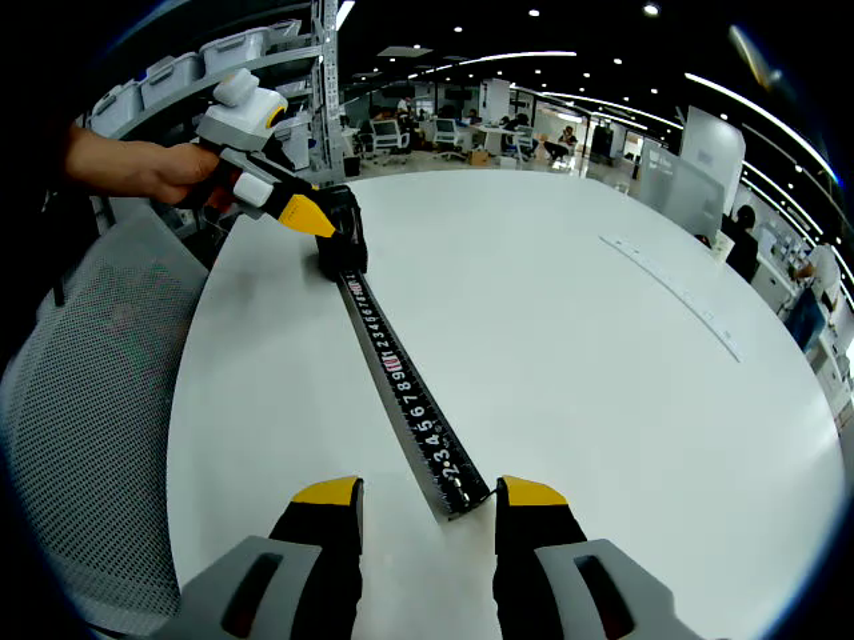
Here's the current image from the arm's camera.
Question: Checking: how far is the tape measure from my camera right now? Answer in centimetres. Leave out the unit.
Answer: 12.4

Question: check: width of the tape measure < 5 cm?
Answer: yes

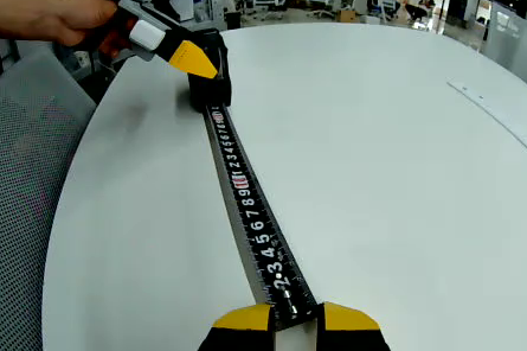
Question: Checking: how far is the tape measure from my camera right now? Answer in centimetres. Leave out the unit.
Answer: 12.7

